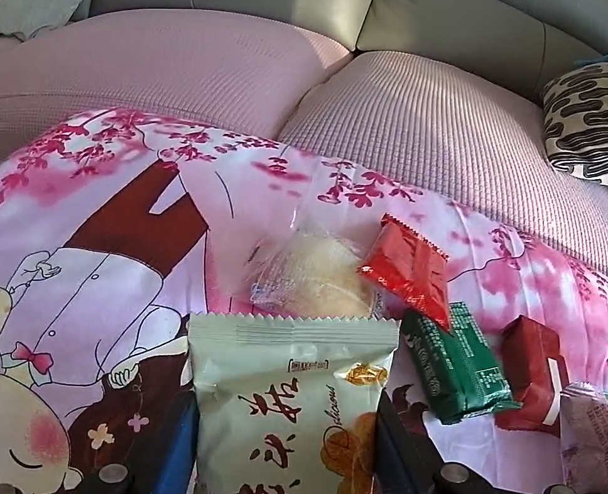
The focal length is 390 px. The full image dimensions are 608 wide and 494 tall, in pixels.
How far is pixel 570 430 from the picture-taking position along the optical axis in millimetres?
101

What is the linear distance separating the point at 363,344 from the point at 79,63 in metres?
0.653

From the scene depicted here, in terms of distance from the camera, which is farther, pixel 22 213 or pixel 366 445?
pixel 22 213

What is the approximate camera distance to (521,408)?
0.625ft

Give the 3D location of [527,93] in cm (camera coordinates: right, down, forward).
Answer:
(50.9, -36.5, 72.7)

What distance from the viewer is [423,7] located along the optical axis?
0.728 m

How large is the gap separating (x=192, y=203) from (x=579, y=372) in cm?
32.5

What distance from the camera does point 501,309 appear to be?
0.262m

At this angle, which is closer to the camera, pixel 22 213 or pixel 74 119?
pixel 22 213

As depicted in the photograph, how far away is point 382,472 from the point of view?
0.296 feet

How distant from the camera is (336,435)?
0.097m

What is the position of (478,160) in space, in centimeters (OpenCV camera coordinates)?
(20.3, -10.6, 41.2)

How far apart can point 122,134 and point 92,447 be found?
286 millimetres

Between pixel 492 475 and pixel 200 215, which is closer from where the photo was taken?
pixel 492 475

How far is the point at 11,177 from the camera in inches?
10.22

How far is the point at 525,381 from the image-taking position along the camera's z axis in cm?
19.6

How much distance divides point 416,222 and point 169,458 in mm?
272

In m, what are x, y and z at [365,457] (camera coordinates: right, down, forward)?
(0.018, 0.058, 0.095)

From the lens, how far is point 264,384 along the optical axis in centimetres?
10.5

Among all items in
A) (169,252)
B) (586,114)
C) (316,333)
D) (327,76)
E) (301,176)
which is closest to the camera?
(316,333)

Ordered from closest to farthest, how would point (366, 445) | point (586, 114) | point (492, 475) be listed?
point (366, 445), point (492, 475), point (586, 114)

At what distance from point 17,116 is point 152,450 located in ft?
2.016

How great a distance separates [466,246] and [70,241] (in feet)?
0.983
